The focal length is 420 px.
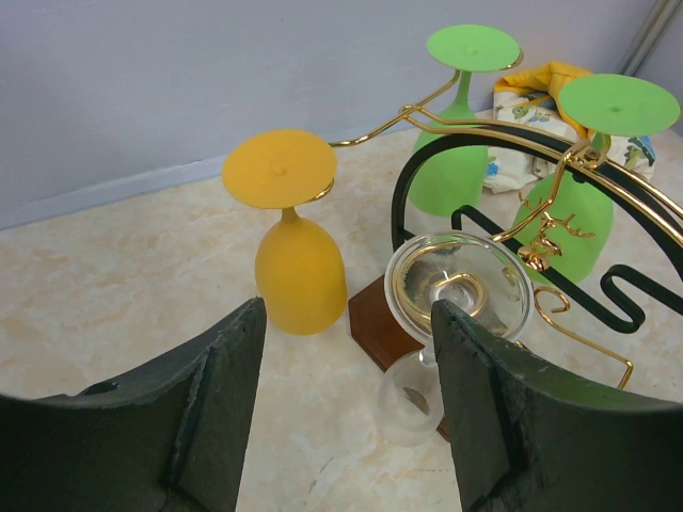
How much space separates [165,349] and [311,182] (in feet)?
1.004

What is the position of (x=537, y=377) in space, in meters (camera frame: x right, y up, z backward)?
(0.037, -0.023, -0.081)

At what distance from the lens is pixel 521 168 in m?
0.591

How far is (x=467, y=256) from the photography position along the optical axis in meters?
0.214

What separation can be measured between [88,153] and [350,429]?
0.486 m

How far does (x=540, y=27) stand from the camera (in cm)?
65.6

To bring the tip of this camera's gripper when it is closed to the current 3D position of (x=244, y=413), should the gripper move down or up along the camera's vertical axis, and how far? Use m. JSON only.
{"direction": "down", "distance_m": 0.027}

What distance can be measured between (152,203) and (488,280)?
1.692 feet

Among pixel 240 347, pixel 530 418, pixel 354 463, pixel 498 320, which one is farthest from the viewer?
pixel 354 463

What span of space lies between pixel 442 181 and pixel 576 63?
526 millimetres

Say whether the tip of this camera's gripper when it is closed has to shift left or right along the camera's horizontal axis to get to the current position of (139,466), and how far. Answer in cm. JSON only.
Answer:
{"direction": "left", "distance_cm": 3.2}

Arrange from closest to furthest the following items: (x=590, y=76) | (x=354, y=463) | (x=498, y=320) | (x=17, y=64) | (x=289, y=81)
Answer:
1. (x=498, y=320)
2. (x=590, y=76)
3. (x=354, y=463)
4. (x=17, y=64)
5. (x=289, y=81)

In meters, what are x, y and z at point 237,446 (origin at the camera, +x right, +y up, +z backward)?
(-0.030, -0.052, -0.113)

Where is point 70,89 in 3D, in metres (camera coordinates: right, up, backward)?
(-0.322, 0.196, -0.482)

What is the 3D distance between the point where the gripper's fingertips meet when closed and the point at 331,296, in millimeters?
207

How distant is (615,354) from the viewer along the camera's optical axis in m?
0.465

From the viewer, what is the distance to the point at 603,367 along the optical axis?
45.9 cm

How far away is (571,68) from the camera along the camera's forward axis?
61.8 centimetres

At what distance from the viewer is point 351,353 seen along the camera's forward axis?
46.3 centimetres

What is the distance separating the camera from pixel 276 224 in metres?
0.325

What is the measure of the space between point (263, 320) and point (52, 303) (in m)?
0.472

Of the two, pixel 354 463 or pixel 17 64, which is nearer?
pixel 354 463

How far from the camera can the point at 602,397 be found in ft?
0.214

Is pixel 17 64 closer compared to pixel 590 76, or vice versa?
pixel 590 76

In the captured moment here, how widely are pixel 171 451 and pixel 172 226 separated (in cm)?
53.3

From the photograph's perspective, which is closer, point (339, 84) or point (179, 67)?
point (179, 67)

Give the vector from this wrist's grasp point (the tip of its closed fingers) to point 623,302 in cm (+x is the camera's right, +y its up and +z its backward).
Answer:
(17.3, -1.0, -11.1)
